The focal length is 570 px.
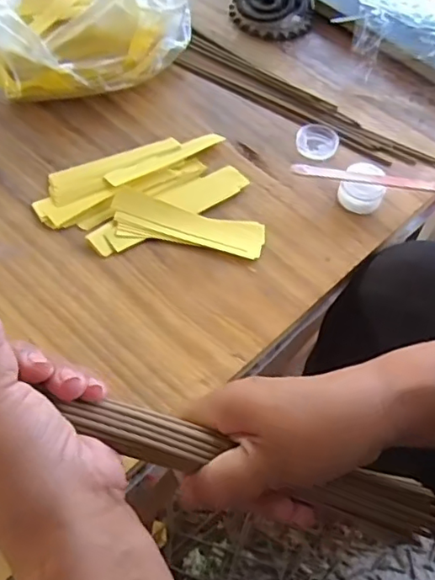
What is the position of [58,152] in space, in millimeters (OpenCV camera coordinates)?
(-135, -116, 491)

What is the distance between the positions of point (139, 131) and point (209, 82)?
0.10 m

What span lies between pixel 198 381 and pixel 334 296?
13.5cm

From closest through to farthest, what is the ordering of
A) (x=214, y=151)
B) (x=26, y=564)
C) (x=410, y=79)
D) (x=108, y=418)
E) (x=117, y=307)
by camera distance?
(x=26, y=564) → (x=108, y=418) → (x=117, y=307) → (x=214, y=151) → (x=410, y=79)

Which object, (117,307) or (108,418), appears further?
(117,307)

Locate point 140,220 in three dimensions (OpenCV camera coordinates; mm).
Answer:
(-60, -54, 447)

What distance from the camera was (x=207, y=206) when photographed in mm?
464

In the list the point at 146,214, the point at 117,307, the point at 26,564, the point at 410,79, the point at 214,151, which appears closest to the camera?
the point at 26,564

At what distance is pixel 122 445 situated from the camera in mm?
258

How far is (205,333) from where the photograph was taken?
40.3 centimetres

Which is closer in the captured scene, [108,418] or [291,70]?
[108,418]

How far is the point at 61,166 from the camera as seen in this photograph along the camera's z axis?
19.09 inches

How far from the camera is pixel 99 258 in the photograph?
1.413 ft

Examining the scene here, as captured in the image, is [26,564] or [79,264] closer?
[26,564]

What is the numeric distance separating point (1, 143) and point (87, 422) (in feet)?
1.08

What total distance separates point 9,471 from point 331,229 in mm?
327

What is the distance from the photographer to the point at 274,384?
27.9 centimetres

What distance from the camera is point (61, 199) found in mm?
453

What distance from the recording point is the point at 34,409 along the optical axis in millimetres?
223

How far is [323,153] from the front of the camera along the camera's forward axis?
50.8 cm

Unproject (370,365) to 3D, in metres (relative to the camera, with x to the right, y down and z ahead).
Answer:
(0.076, 0.038, 0.280)

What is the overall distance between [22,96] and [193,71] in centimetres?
16.4

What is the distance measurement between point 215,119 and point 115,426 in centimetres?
35.1
